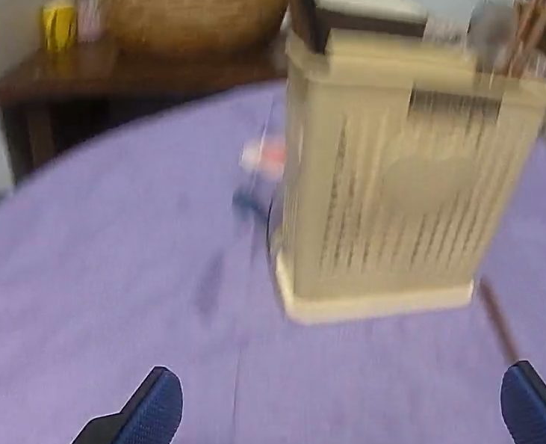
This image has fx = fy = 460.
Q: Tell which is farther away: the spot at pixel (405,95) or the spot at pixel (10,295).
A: The spot at pixel (10,295).
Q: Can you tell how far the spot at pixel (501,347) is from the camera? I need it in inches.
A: 10.2 inches.
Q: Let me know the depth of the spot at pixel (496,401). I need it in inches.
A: 8.8 inches.
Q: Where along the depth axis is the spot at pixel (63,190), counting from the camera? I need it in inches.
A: 15.1 inches.
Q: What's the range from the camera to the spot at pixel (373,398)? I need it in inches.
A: 9.0 inches.
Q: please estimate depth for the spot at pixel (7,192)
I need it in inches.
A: 35.2 inches.
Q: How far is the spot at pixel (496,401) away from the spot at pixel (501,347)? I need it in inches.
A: 1.7 inches.
